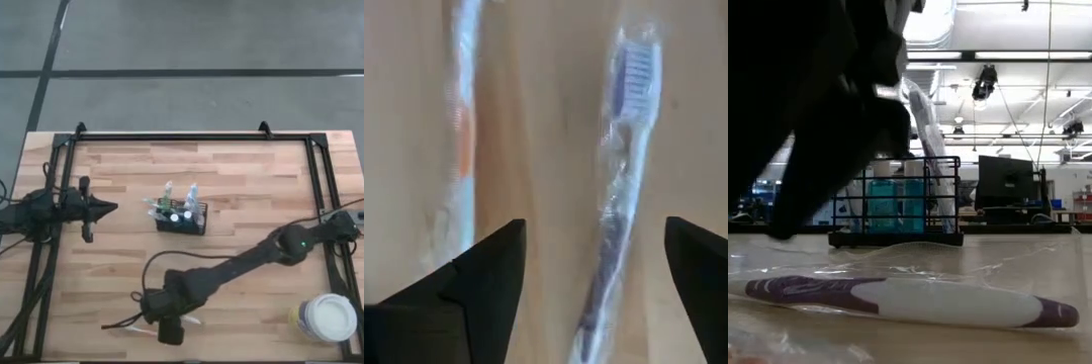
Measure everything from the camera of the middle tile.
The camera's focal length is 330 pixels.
Given the gripper's current pointing direction, how far ahead of the fingertips is the orange-and-white wrapped toothbrush at pixel (460, 120) in m? Answer in a sentence.
The gripper's remaining advance to be level with the orange-and-white wrapped toothbrush at pixel (460, 120) is 0.049 m.
If the end effector should aim straight at the purple wrapped toothbrush at pixel (618, 173), what in-plane move is needed in m? Answer in a sentence.
Lining the jaws up with the purple wrapped toothbrush at pixel (618, 173) requires a translation of 0.009 m right and 0.011 m up.
How far forward of the tool tip is the purple wrapped toothbrush at pixel (618, 173), along the tool axis in m? Answer in a sentence.
The forward distance from the fingertips along the tool axis to the purple wrapped toothbrush at pixel (618, 173) is 0.031 m.
The orange-and-white wrapped toothbrush at pixel (460, 120) relative to the end effector axis, up/down, as seen from the wrist camera in m? Answer in a sentence.
Viewed through the wrist-mounted camera, the orange-and-white wrapped toothbrush at pixel (460, 120) is displaced vertically from the gripper's boresight by 0.029 m up.
